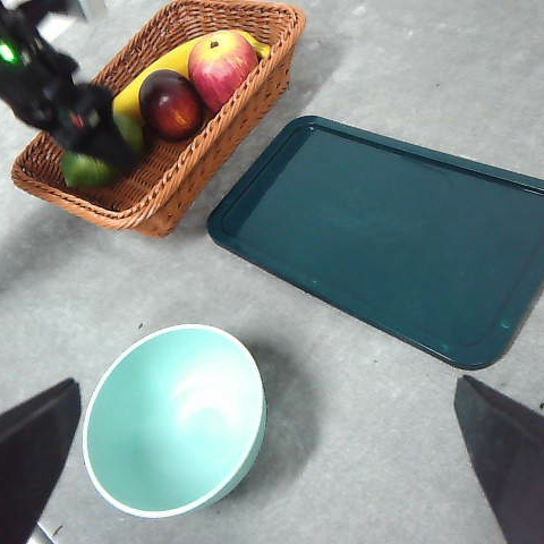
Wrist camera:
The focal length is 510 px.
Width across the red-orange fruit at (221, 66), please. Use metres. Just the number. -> 0.066
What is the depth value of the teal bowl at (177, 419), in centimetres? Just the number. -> 37.3
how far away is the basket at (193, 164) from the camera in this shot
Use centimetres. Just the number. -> 43.6
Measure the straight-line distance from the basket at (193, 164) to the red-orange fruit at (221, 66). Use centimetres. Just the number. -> 11.3
